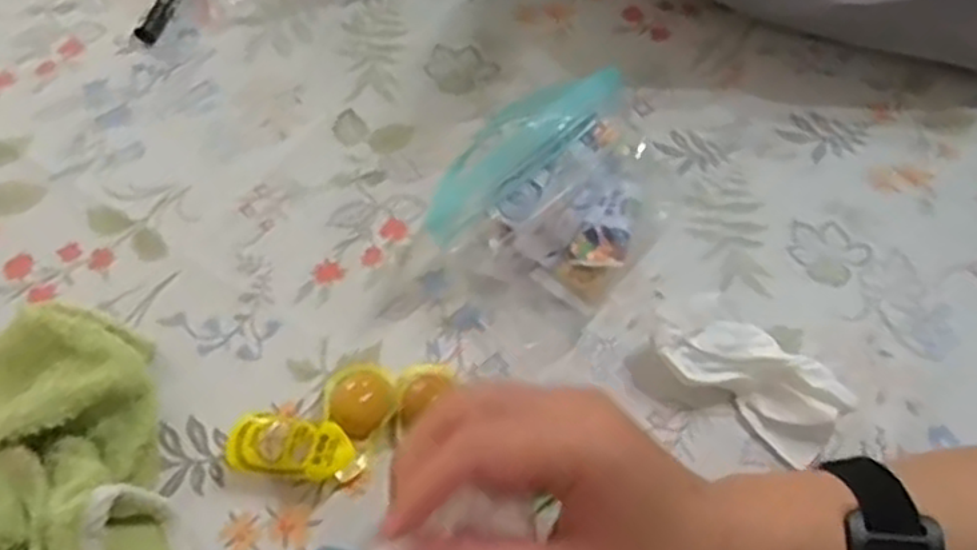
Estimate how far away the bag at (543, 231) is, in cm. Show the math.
Edge pixels: (616, 69), (452, 271)
Real span ≈ 13.9 cm
Span in the image = sqrt((616 - 452)^2 + (271 - 69)^2) = 260 px
Focal length ≈ 860 px
Distance from the camera = focal length * real span / span in the image = 860 * 13.9 / 260 = 46.0 cm
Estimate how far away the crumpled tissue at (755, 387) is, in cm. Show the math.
Edge pixels: (665, 332), (823, 453)
Real span ≈ 9.6 cm
Span in the image = sqrt((823 - 665)^2 + (453 - 332)^2) = 199 px
Distance from the camera = focal length * real span / span in the image = 860 * 9.6 / 199 = 41.5 cm
